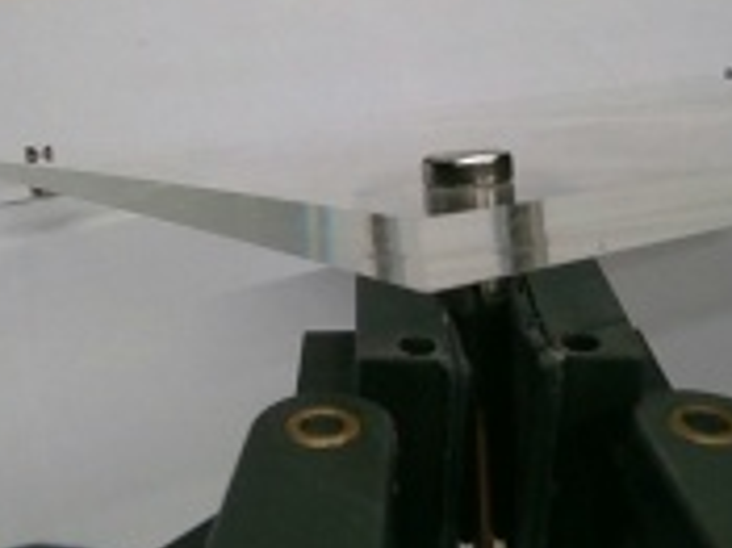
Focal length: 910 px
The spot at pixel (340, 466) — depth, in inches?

Approx. 2.7 inches

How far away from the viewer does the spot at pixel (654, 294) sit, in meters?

Approx. 0.285 meters

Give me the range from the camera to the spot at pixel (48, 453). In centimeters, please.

Approx. 20.9 centimeters

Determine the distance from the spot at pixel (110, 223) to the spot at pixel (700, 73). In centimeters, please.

Approx. 29.3 centimeters

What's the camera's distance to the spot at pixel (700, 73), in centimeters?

Approx. 42.9 centimeters

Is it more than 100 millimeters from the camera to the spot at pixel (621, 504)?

No

